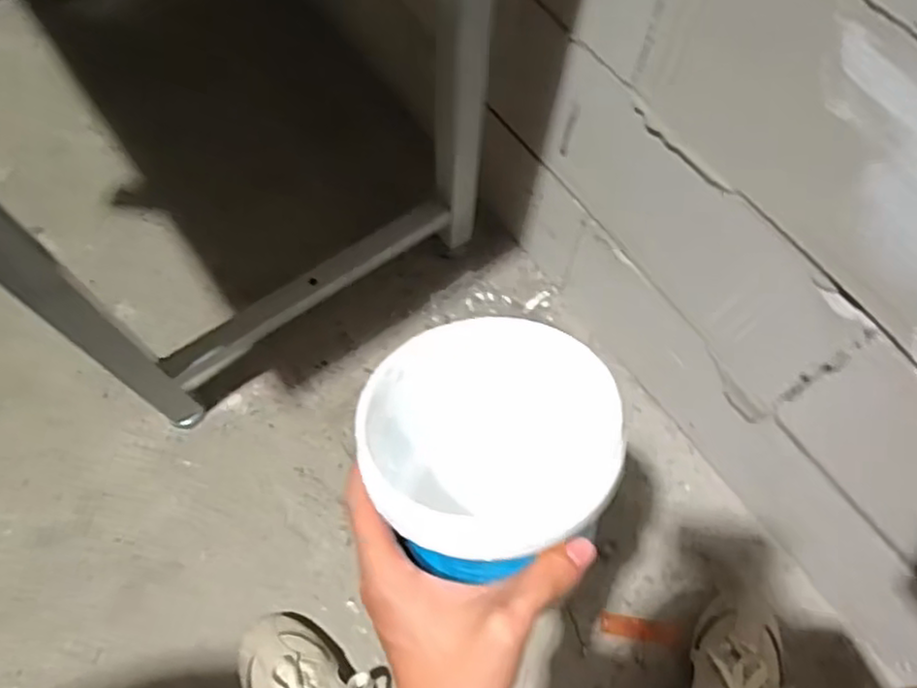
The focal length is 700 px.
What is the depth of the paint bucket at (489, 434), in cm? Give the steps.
Opposite edges: (356, 449), (625, 449)
True size ≈ 14.4 cm
Apparent size = 625 - 356 = 269 px
Distance from the camera = focal length × true size / apparent size = 700 × 14.4 / 269 = 37.5 cm
